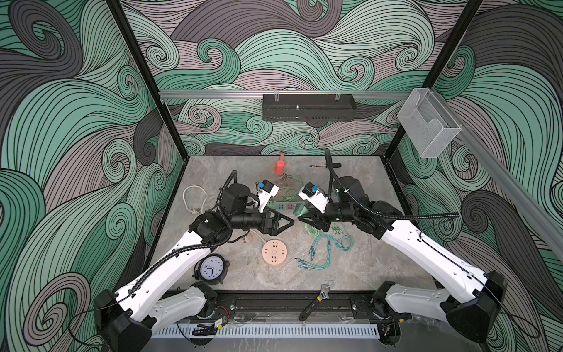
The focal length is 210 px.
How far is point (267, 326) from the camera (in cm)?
71.7
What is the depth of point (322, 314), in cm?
74.1
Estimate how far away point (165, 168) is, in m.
1.078
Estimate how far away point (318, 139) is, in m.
1.201
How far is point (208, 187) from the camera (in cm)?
109.8
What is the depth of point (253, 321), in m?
0.726
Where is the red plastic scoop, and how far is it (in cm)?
(281, 165), 118.0 cm
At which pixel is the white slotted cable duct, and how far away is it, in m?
(366, 330), 0.714 m
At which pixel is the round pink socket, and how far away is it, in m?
(274, 253), 0.855 m
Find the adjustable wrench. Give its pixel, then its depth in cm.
(324, 295), 77.1 cm
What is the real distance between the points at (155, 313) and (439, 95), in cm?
120.6
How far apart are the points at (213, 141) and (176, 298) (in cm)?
81.7
